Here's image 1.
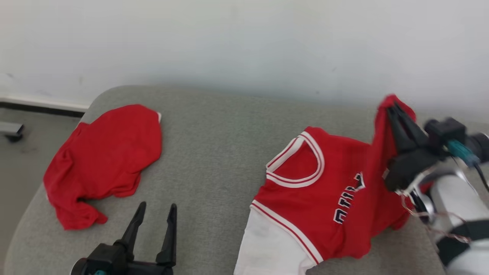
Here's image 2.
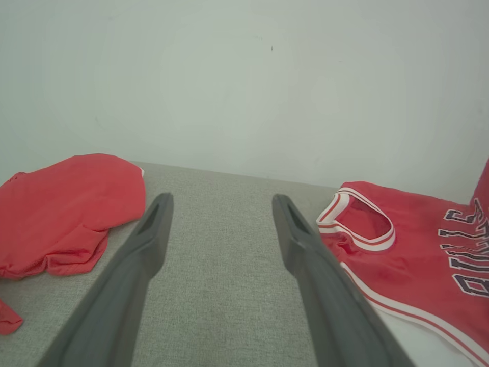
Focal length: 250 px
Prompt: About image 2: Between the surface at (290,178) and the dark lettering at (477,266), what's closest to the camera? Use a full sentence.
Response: Checking the surface at (290,178) against the dark lettering at (477,266), the one with less depth is the dark lettering at (477,266).

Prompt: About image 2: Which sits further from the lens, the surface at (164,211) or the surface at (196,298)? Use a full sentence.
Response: Checking the surface at (196,298) against the surface at (164,211), the farther from the camera turns out to be the surface at (196,298).

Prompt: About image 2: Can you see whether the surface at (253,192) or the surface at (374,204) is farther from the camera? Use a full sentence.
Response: Comparing the surface at (374,204) and the surface at (253,192), the more distant object is the surface at (253,192).

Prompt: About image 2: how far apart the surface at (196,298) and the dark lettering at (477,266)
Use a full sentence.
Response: The Euclidean distance from the surface at (196,298) to the dark lettering at (477,266) measures 31.5 centimetres.

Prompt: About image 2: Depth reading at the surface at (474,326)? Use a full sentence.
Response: In camera coordinates, the surface at (474,326) has a depth of 22.6 centimetres.

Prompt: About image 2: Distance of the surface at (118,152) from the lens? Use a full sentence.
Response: The depth at the surface at (118,152) is 62.3 centimetres.

